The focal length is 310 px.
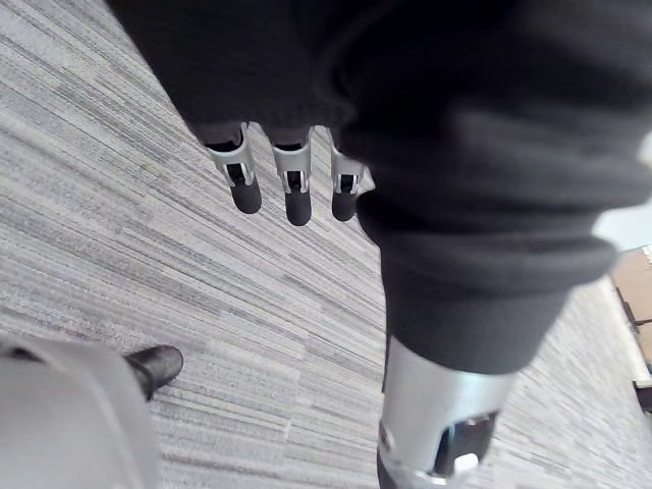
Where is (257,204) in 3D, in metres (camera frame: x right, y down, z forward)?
(-0.047, -0.030, 0.183)

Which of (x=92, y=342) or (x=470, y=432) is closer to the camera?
(x=470, y=432)

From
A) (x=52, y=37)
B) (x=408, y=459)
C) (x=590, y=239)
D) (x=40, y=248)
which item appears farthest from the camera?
(x=52, y=37)

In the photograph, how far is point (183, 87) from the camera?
79 millimetres

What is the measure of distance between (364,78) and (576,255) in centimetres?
5.4

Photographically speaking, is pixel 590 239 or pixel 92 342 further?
pixel 92 342

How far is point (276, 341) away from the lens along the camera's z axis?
74.6 cm

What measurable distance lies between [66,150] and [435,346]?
2.512ft

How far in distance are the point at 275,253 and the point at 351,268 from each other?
0.31 meters

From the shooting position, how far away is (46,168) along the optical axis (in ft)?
1.78

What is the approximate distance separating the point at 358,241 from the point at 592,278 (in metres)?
1.05

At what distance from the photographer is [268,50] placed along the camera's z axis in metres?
0.06

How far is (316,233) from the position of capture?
38.10 inches

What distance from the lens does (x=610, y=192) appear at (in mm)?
60

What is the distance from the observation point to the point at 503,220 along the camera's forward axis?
5.6cm

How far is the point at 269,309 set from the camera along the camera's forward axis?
2.498 ft

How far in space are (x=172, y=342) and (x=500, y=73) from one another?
2.193 ft

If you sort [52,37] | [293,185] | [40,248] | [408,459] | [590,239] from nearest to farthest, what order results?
[590,239] → [408,459] → [293,185] → [40,248] → [52,37]

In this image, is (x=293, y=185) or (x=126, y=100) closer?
(x=293, y=185)

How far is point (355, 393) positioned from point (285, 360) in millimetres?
248

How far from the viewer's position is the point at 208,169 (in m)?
0.77

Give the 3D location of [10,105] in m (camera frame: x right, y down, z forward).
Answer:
(-0.584, -0.268, 0.535)

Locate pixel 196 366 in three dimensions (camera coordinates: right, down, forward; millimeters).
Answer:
(-276, 217, 606)
